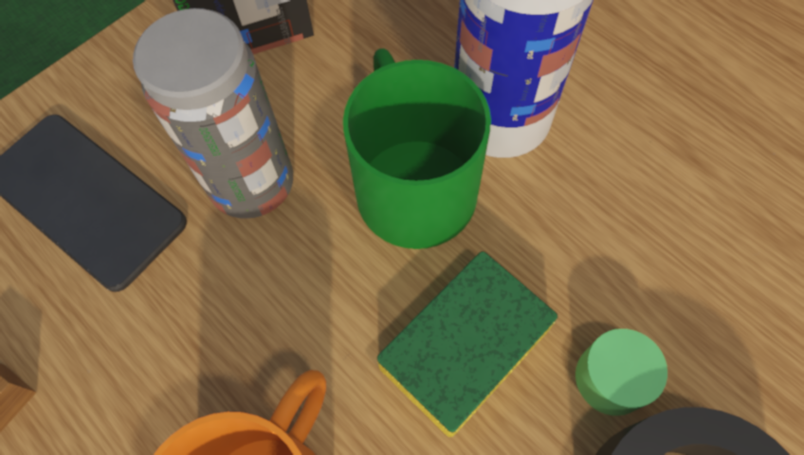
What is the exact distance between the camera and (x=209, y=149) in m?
0.38

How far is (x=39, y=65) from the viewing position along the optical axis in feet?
5.57

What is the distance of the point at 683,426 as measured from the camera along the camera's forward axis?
361 millimetres

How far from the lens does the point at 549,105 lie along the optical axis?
17.33 inches

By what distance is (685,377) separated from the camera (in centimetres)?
41.9

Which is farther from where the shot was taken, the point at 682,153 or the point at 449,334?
the point at 682,153

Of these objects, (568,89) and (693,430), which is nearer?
(693,430)

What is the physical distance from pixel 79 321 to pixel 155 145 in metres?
0.14

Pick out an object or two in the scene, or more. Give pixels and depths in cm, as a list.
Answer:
- cylinder (621, 373): 38.7 cm
- mug (416, 144): 48.7 cm

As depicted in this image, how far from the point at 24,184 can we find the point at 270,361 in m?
0.23

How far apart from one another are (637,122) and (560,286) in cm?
14.6

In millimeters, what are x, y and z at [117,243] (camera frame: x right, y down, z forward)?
(-195, 11, 455)

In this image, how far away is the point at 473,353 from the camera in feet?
1.31

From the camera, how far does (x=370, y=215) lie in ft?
1.44

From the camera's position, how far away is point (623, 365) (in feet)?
1.28

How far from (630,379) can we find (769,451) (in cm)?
7.7

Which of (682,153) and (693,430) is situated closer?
(693,430)

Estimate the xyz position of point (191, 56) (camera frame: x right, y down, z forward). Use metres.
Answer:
(-0.109, -0.089, 0.343)
